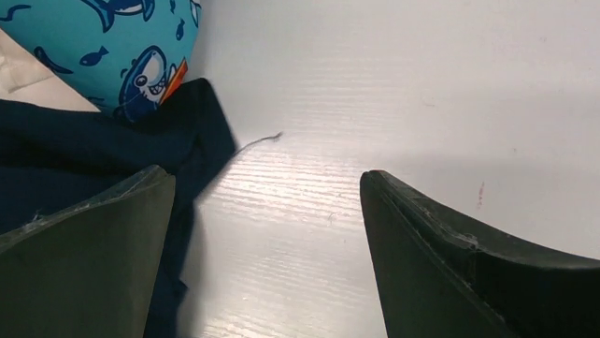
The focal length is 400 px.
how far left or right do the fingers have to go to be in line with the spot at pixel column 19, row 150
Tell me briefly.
About 7.1 inches to the left.

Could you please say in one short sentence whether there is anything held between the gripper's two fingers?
No, nothing is held between the gripper's two fingers.

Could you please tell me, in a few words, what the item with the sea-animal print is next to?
Dark navy fabric

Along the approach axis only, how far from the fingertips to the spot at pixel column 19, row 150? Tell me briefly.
About 3.6 inches, forward only.

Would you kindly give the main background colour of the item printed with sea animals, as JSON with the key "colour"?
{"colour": "blue"}

